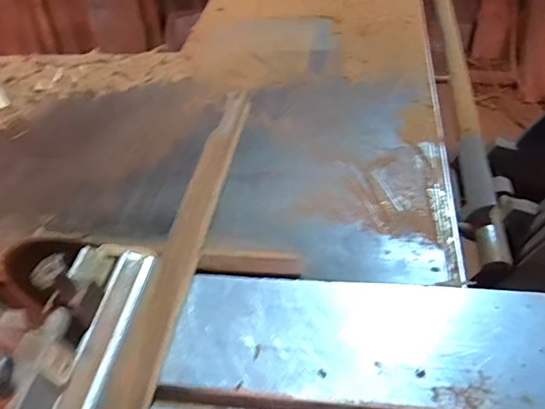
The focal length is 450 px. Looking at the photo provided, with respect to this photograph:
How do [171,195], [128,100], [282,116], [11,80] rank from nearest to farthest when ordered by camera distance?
[171,195], [282,116], [128,100], [11,80]

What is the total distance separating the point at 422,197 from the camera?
629mm

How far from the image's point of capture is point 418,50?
0.880 metres

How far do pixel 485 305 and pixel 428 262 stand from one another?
0.268 feet

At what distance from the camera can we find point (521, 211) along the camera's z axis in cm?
60.3

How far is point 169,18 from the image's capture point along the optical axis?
2173 mm

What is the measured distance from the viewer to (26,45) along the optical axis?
221.3 cm

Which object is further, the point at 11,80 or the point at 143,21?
the point at 143,21

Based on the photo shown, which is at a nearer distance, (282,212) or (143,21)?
(282,212)

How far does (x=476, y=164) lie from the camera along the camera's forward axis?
0.698 m

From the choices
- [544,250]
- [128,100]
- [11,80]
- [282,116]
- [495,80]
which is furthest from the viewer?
[495,80]

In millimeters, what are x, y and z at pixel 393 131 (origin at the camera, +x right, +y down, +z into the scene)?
(202, -122, 735)

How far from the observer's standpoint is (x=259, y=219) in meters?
0.638

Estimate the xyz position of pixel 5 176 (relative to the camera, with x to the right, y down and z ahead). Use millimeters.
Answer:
(-443, -49, 783)

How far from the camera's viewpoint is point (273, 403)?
0.486m

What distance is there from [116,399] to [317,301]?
0.235 meters

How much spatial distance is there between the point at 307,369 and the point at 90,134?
1.871ft

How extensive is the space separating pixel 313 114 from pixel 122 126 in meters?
0.349

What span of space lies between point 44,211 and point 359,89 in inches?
22.57

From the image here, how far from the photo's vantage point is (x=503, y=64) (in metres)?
2.100

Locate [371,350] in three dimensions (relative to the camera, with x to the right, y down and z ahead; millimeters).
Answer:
(110, 160, 500)

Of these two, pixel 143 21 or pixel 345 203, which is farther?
pixel 143 21

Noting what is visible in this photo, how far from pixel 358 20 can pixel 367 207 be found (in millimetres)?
495
